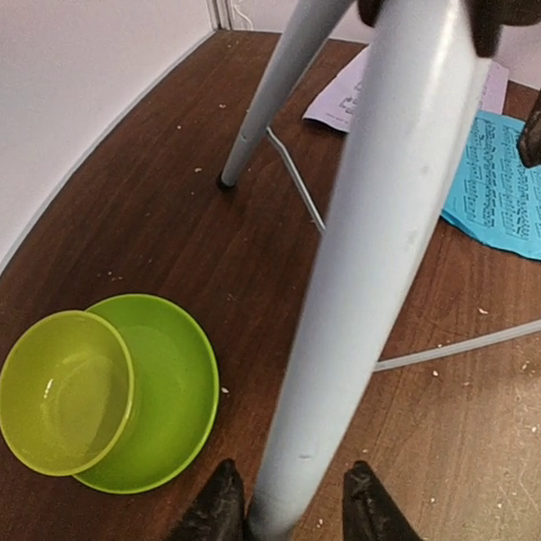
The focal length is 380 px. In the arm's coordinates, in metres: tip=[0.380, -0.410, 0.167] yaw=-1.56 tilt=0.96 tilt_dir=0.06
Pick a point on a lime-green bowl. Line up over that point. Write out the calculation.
Lime-green bowl: pixel (67, 386)
Spot straight below the gripper: (294, 479)
Error right in the image ≈ -0.184 m
Error up in the image ≈ 0.056 m
Image right, in the arm's axes = (cos(yaw), sin(yaw)) = (cos(-1.56), sin(-1.56)) = (0.011, -1.000)
Image up, in the arm's axes = (-sin(yaw), cos(yaw)) = (1.000, 0.011)
Move = error right · image right + error up · image up = -0.184 · (0.011, -1.000) + 0.056 · (1.000, 0.011) = (0.054, 0.185) m
New position = tip + move = (0.380, -0.410) + (0.054, 0.185) = (0.434, -0.225) m
Distance to move = √(0.054² + 0.185²) = 0.193 m
Lined up before moving (within 0.02 m)? 0.193 ≥ 0.02, so no
